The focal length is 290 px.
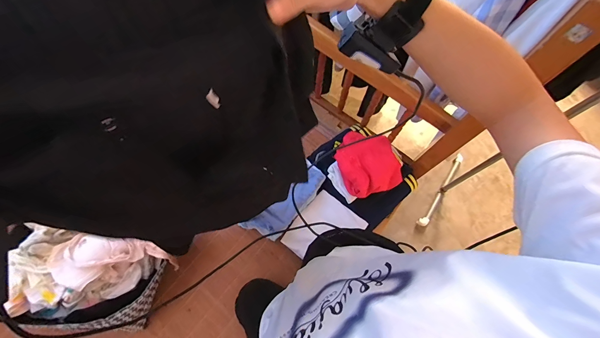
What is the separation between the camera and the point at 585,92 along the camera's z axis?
1.61 meters

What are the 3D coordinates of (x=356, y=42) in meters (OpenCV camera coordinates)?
(0.061, -0.136, 0.308)

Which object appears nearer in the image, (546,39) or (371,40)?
(371,40)

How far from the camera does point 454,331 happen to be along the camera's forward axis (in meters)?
0.20

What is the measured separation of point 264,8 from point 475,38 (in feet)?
0.62

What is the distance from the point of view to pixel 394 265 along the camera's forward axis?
13.13 inches

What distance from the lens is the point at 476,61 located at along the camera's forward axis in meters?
0.26

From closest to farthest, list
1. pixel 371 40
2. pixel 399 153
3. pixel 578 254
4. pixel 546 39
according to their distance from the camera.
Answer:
1. pixel 578 254
2. pixel 371 40
3. pixel 546 39
4. pixel 399 153

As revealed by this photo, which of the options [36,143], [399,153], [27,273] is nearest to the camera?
[36,143]

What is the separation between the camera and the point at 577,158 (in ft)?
0.76

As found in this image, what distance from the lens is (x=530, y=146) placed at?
0.861 feet

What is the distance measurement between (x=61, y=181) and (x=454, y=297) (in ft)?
1.14

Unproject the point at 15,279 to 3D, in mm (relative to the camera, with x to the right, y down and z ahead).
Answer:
(-755, 292, 760)

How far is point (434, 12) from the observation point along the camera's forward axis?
260 millimetres

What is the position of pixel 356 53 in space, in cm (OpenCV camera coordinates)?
(6.3, -12.9, 31.9)

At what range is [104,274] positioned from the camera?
791 millimetres

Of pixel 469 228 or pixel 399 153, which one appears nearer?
pixel 399 153

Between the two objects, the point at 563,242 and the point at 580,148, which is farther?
the point at 580,148

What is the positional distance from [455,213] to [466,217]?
0.05 m

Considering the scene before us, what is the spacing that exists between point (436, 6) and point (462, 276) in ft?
0.78

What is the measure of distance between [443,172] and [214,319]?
1.23 metres

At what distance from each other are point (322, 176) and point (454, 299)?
0.75m

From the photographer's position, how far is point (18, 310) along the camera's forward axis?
76.7cm
